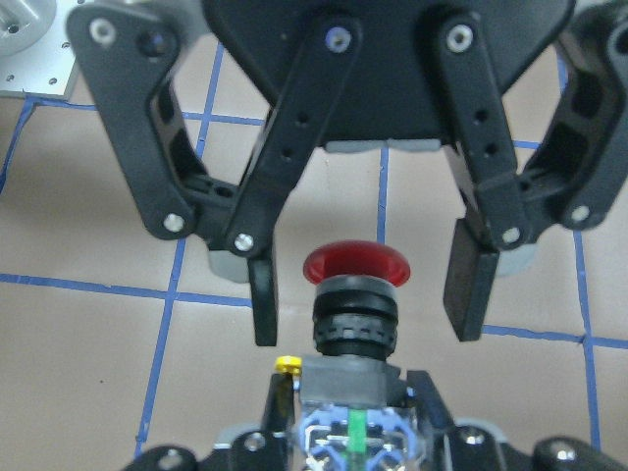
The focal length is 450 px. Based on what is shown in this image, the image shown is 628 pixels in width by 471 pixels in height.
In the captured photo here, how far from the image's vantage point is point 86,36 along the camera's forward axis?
0.105 meters

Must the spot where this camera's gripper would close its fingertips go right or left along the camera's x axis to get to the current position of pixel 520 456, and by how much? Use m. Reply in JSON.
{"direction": "right", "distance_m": 0.036}

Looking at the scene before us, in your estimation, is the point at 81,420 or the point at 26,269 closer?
the point at 81,420

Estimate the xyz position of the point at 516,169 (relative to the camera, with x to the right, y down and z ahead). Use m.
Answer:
(0.053, -0.017, 0.122)

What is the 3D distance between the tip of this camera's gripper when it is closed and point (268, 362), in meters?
0.357

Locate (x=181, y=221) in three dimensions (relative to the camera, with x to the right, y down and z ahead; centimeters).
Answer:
(-4.1, -0.3, 13.4)

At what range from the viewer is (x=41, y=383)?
1.613ft

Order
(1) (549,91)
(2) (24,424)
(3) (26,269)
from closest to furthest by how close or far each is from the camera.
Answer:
(2) (24,424), (3) (26,269), (1) (549,91)

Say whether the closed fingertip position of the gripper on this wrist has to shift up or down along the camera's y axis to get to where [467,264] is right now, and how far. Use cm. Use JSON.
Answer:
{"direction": "up", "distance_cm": 4.9}

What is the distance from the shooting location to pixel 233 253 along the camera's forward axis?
0.137 m

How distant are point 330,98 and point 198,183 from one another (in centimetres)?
5.2

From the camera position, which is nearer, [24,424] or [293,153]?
[293,153]

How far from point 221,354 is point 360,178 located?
27.0 centimetres

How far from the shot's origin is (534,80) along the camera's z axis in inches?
24.42

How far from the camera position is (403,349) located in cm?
50.4

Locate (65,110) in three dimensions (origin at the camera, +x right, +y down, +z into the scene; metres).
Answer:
(-0.341, -0.164, 0.606)

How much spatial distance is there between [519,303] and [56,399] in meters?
0.524

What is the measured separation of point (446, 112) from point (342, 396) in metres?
0.084

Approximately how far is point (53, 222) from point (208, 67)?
0.941ft

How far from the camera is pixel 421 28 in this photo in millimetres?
110

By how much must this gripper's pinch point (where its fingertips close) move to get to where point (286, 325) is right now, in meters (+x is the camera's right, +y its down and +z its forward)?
(-0.049, 0.045, 0.354)

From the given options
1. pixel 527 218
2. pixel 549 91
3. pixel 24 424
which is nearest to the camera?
pixel 527 218

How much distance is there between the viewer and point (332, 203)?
1.846ft

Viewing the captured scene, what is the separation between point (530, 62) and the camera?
115 millimetres

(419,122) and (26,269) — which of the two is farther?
(26,269)

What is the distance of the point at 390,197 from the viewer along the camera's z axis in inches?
22.25

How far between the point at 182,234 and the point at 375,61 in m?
0.074
